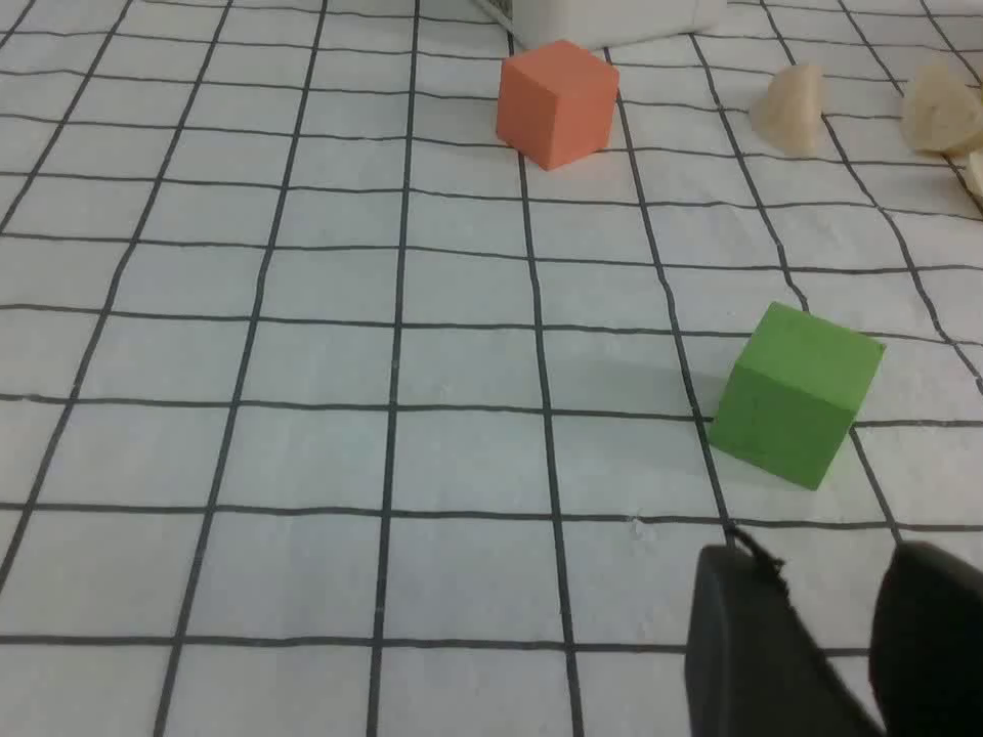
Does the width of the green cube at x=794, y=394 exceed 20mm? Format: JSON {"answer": true}
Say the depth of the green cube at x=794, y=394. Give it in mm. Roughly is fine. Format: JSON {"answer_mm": 258}
